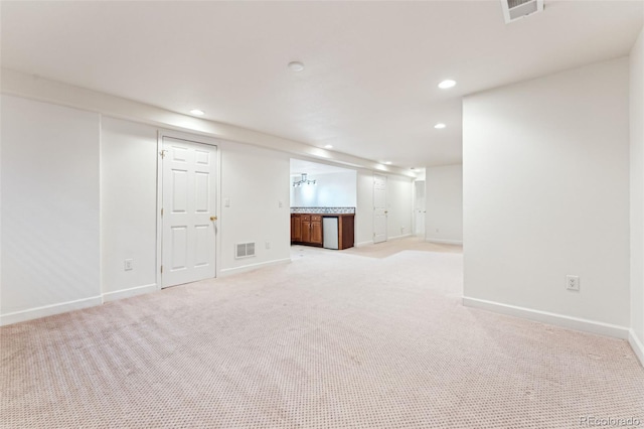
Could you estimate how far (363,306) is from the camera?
2982 mm

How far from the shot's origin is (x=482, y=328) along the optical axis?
241 cm

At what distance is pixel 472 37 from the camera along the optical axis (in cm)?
199

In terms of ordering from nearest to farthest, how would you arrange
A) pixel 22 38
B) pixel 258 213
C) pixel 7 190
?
1. pixel 22 38
2. pixel 7 190
3. pixel 258 213

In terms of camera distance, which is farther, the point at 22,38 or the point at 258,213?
the point at 258,213

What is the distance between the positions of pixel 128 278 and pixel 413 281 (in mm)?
3668

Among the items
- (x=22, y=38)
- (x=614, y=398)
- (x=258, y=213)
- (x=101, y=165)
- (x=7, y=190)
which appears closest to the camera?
(x=614, y=398)

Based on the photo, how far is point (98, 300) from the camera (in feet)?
9.98

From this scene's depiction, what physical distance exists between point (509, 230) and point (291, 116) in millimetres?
2857

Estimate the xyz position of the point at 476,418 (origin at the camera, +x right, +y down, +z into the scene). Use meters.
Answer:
(0.76, 1.00, 1.38)

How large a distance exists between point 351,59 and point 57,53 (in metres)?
2.35

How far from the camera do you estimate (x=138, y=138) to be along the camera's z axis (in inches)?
135

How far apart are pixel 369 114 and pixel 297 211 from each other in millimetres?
5334

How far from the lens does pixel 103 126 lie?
3141 mm

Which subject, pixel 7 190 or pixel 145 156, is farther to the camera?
pixel 145 156

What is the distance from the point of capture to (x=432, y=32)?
76.2 inches

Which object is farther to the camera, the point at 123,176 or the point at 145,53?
the point at 123,176

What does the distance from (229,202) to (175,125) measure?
4.36 ft

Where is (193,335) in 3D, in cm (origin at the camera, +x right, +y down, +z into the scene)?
(-106, 100, 230)

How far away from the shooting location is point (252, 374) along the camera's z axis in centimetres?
176

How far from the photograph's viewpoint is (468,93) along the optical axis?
2.91m

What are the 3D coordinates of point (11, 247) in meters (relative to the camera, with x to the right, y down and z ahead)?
(-2.84, 0.30, 2.55)

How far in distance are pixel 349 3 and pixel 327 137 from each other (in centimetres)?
325
